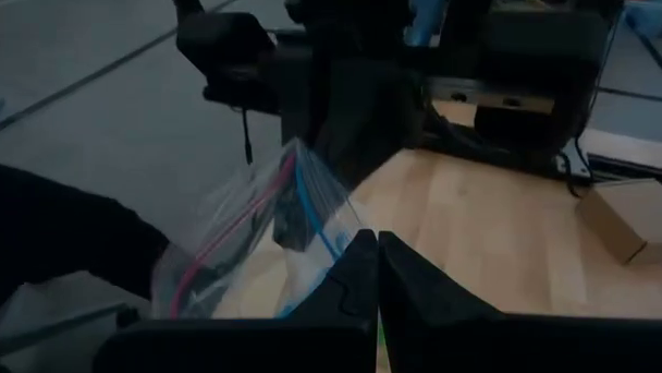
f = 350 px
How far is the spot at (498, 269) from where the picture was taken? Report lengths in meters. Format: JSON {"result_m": 0.451}
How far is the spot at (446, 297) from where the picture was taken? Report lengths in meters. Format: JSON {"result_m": 0.064}
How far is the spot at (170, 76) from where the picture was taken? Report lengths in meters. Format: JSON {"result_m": 2.164}
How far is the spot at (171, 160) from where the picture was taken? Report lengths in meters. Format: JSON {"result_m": 1.621}
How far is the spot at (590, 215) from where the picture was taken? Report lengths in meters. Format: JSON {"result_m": 0.497}
